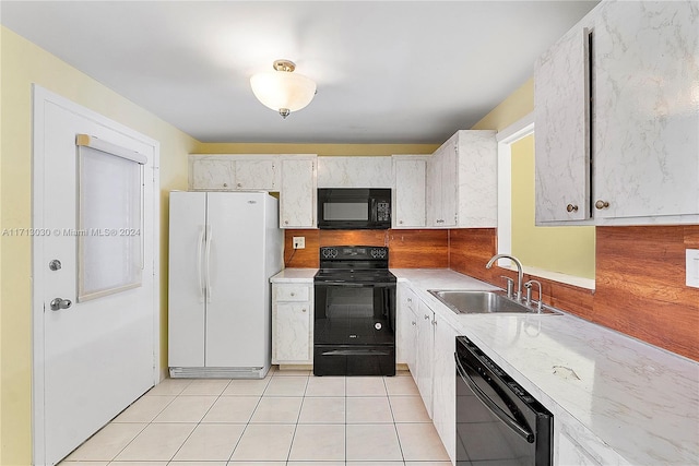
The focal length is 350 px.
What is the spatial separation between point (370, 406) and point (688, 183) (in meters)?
2.33

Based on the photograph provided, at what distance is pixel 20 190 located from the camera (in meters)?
1.74

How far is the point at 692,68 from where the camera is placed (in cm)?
87

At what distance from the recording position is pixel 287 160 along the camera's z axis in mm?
3557

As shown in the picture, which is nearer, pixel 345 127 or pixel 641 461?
pixel 641 461

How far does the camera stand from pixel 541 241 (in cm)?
262

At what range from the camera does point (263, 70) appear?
2.05m

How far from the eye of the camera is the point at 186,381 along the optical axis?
9.97 feet

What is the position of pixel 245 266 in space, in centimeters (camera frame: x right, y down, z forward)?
(-91, 29, 301)

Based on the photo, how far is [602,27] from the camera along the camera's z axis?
3.82ft

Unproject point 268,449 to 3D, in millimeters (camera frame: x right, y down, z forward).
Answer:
(-488, 1297, 2080)

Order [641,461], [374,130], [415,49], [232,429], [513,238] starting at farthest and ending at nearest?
1. [374,130]
2. [513,238]
3. [232,429]
4. [415,49]
5. [641,461]

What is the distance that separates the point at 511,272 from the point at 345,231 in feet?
6.11

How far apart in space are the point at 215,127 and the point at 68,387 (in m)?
2.29

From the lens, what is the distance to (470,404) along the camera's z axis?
151cm

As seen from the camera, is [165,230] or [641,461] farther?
[165,230]

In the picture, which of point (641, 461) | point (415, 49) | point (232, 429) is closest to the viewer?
point (641, 461)

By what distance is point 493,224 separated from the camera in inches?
106

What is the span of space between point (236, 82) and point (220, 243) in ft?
4.49

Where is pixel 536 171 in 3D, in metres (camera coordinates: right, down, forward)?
(0.84, -0.27, 1.56)

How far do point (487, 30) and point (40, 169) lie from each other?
2.36 metres

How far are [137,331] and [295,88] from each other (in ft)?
7.13

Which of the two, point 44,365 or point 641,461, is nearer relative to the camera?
point 641,461
